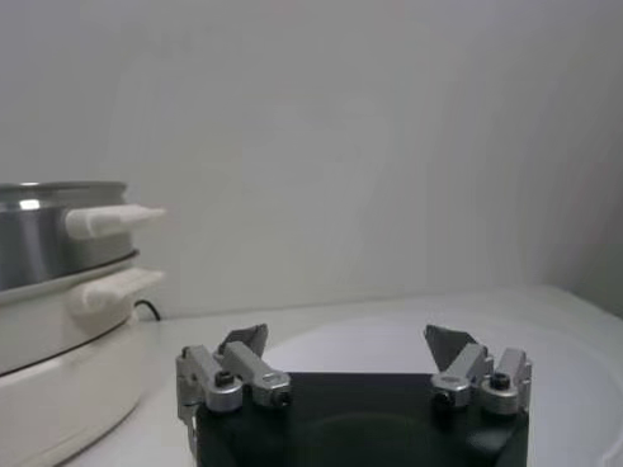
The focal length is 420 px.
the steamer located at (6,243) camera distance - 296 mm
farther item, the plate located at (577,382) vs point (251,277) - point (251,277)
range the plate located at (577,382) to the steamer located at (6,243) - 442 mm
point (583,291) distance to camera - 674 mm
range to point (22,409) - 301 mm
nearest pick (point (149,376), point (600,254)) - point (149,376)
